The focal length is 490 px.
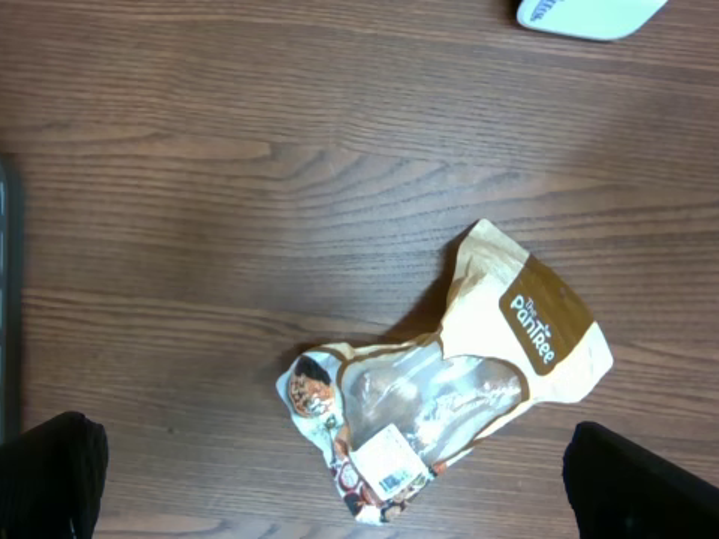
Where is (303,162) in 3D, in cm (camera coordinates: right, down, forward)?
(-4.2, -7.9, 35.7)

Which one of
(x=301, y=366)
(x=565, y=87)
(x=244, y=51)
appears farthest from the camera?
(x=565, y=87)

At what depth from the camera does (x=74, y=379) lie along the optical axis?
0.34m

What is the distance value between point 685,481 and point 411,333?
0.30 meters

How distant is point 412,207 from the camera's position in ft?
1.20

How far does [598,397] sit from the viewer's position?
387 millimetres

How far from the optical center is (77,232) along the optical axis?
0.34 meters

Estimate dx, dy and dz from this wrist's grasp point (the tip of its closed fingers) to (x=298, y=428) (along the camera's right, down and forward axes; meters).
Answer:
(-0.040, 0.086, 0.267)

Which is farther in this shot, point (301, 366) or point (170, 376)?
point (170, 376)

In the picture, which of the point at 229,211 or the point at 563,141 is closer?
the point at 229,211

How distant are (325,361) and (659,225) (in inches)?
10.97

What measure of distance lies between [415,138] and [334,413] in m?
0.21

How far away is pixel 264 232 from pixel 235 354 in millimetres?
92

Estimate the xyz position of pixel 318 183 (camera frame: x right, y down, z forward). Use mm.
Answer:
(-31, -63, 359)

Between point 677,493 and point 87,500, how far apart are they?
103 mm

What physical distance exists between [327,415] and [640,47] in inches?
14.23

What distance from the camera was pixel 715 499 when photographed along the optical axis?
0.220ft

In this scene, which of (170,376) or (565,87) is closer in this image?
(170,376)

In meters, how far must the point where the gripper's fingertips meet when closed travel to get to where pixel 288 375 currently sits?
0.24

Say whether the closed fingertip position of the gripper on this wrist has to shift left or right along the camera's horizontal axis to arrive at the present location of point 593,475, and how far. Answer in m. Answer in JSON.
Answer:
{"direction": "right", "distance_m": 0.048}

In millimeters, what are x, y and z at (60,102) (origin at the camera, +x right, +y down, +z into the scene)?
(-216, -121, 337)

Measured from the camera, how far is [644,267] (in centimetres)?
38.7

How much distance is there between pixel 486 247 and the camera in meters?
0.36

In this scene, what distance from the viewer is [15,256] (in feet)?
1.08

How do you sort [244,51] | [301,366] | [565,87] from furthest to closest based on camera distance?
[565,87] → [244,51] → [301,366]

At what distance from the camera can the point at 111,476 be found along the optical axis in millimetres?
349

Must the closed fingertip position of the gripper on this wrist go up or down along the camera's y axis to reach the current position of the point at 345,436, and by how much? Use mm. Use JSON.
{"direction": "down", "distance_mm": 81}
